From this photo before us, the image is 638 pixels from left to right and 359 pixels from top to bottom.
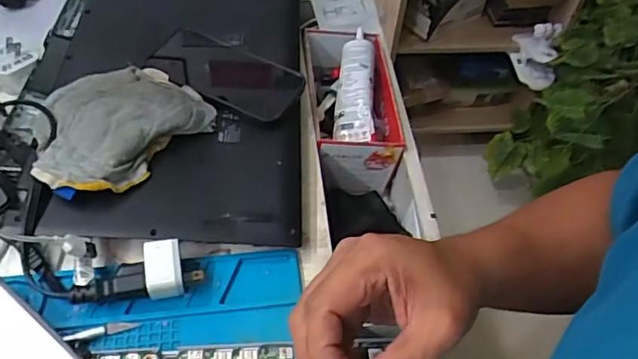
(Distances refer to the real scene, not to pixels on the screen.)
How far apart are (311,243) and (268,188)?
0.198ft

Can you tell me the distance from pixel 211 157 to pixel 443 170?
1.095 meters

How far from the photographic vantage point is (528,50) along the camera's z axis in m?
1.211

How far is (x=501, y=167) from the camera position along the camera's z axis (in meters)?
1.319

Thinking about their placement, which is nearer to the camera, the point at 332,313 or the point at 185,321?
the point at 332,313

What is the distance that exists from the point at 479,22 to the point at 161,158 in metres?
0.998

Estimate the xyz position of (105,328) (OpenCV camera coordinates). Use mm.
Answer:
(-158, 110, 417)

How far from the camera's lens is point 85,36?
0.597 m

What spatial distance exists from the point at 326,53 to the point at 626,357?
19.10 inches

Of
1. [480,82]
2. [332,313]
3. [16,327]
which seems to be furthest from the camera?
[480,82]

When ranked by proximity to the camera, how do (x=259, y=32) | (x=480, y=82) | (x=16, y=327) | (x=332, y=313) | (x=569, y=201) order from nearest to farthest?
(x=332, y=313), (x=16, y=327), (x=569, y=201), (x=259, y=32), (x=480, y=82)

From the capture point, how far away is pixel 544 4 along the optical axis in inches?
49.12

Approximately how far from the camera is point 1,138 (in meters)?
0.501

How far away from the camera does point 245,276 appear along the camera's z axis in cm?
45.7

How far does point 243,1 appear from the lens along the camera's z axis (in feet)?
2.156

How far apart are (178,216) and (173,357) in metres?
0.111

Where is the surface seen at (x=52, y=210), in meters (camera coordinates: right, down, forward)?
(-0.209, 0.025, 0.441)

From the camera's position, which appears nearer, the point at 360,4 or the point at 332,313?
the point at 332,313

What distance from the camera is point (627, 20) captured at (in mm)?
1055

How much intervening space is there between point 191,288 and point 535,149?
3.459 ft

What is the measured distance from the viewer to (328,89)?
634mm

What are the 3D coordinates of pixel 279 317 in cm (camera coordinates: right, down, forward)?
(-3.1, 10.8, 44.0)

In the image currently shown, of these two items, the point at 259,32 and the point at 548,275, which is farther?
the point at 259,32
